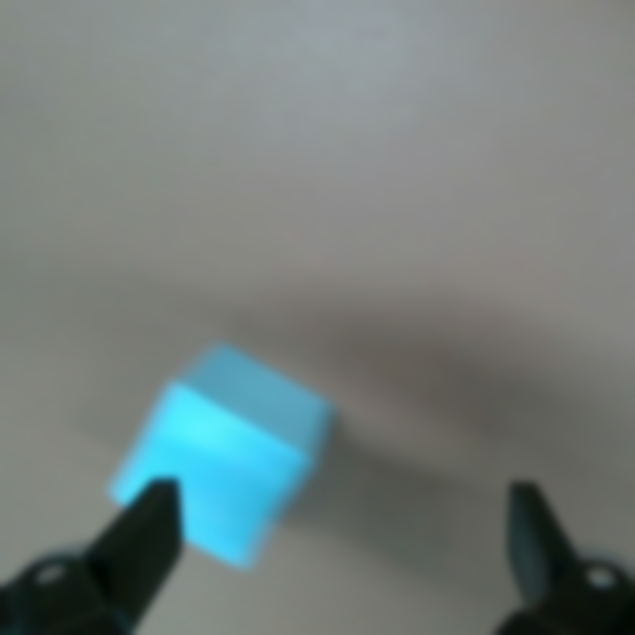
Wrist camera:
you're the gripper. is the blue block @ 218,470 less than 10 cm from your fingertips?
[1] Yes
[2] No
[1]
